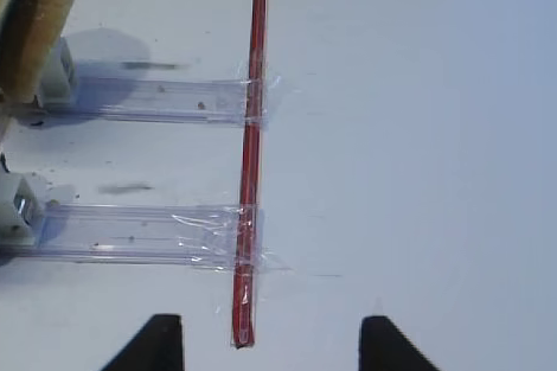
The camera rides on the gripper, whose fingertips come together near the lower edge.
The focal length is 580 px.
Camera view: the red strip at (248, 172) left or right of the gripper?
Left.
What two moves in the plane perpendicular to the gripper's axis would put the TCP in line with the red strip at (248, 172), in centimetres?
Left: 1.3 centimetres and down: 4.4 centimetres.
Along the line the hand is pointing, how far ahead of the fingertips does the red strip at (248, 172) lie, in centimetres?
24.7 centimetres.
